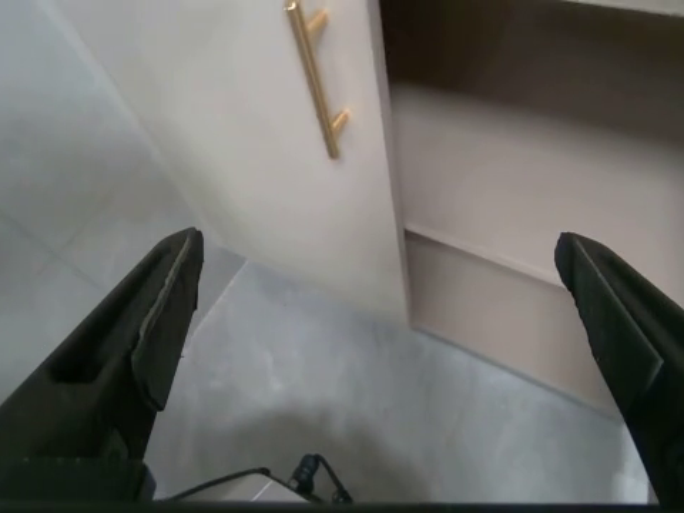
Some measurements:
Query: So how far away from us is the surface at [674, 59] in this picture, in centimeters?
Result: 59.5 centimeters
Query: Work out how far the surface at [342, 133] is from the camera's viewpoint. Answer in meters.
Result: 0.448 meters
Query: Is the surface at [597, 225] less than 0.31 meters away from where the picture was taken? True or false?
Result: False
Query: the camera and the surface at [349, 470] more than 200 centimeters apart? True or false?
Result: False
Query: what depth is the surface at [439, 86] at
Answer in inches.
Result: 25.9 inches
